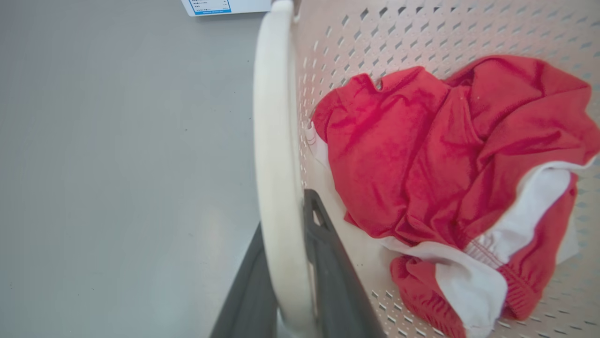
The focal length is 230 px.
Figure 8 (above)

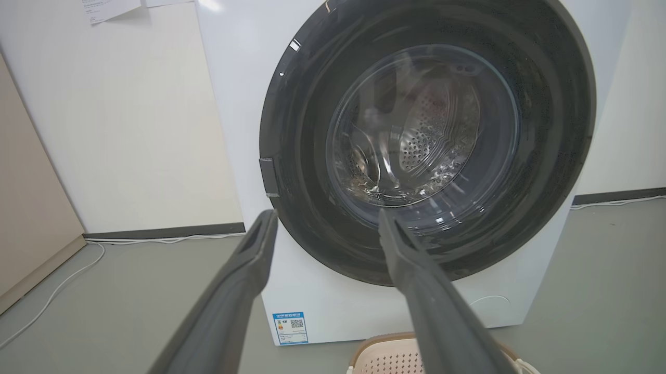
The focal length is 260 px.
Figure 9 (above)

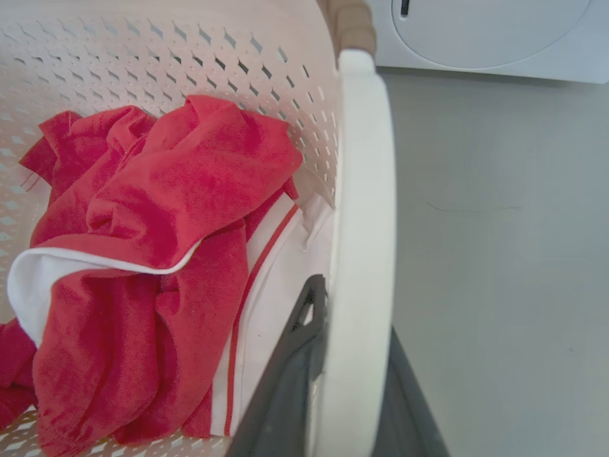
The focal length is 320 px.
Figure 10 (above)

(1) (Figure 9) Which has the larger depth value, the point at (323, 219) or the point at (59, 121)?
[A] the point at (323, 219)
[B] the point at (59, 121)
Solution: [B] the point at (59, 121)
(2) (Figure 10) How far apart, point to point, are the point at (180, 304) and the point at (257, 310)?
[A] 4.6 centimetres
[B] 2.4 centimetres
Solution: [A] 4.6 centimetres
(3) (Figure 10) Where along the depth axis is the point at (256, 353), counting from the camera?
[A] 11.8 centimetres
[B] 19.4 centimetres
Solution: [B] 19.4 centimetres
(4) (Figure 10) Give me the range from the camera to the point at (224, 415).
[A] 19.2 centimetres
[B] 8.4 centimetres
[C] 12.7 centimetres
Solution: [A] 19.2 centimetres
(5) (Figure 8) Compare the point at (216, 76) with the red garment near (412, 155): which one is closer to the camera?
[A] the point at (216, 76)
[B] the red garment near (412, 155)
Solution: [B] the red garment near (412, 155)
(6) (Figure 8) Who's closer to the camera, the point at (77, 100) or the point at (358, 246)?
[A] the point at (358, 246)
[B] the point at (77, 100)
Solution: [A] the point at (358, 246)
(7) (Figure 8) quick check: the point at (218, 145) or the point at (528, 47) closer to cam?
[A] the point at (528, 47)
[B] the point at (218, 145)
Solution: [A] the point at (528, 47)
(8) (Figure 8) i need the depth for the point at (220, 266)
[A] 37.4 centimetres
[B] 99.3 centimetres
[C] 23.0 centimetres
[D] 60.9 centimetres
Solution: [C] 23.0 centimetres
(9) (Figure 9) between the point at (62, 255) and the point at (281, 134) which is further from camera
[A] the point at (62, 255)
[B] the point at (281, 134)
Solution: [A] the point at (62, 255)
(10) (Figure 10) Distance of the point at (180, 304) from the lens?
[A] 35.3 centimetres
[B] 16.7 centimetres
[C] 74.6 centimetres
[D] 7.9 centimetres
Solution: [B] 16.7 centimetres
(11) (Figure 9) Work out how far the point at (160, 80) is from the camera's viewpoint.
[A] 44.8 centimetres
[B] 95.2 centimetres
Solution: [B] 95.2 centimetres
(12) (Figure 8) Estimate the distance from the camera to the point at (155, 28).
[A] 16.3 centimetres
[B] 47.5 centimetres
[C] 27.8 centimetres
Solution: [C] 27.8 centimetres
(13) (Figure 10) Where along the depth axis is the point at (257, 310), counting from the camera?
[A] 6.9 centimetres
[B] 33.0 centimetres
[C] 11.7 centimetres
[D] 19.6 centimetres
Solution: [D] 19.6 centimetres
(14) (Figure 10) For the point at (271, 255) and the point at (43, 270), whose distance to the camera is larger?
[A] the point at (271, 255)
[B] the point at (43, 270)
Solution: [A] the point at (271, 255)
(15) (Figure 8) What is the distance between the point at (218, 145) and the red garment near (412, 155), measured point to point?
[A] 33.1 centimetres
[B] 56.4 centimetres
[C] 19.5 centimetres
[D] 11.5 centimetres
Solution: [C] 19.5 centimetres
